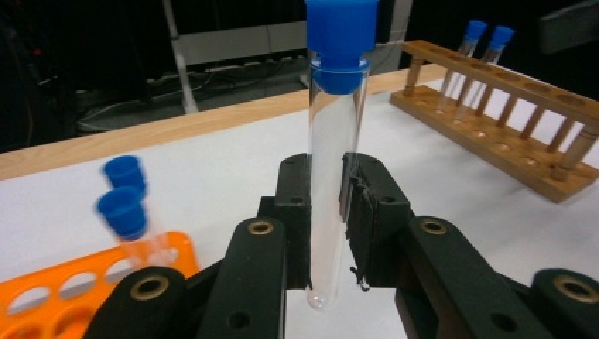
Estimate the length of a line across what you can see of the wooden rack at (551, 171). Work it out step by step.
Physical size: about 21.4 cm
Endpoints: (404, 89), (585, 155)
Size in the image = sqrt((585 - 404)^2 + (155 - 89)^2) = 193 px
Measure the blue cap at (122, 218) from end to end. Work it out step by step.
Physical size: about 2.2 cm
Endpoints: (115, 188), (128, 239)
Size in the image = sqrt((128 - 115)^2 + (239 - 188)^2) = 53 px
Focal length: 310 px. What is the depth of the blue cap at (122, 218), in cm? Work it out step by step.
Distance from the camera = focal length * physical size / size in the image = 310 * 2.2 / 53 = 12.9 cm
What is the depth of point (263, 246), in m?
0.07
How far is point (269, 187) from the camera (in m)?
0.31
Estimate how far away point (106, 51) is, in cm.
146.2
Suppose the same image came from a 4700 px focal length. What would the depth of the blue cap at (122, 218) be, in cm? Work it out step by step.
Distance from the camera = focal length * physical size / size in the image = 4700 * 2.2 / 53 = 195.1 cm
